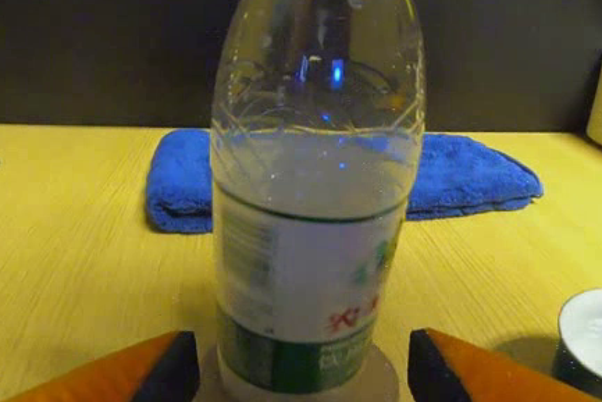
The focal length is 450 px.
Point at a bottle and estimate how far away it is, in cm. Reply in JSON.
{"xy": [316, 131], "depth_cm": 10.2}
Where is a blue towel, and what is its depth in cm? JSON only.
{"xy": [477, 180], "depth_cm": 36.2}
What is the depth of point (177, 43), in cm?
40.8
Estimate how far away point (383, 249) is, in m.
0.119
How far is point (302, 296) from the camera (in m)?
0.117
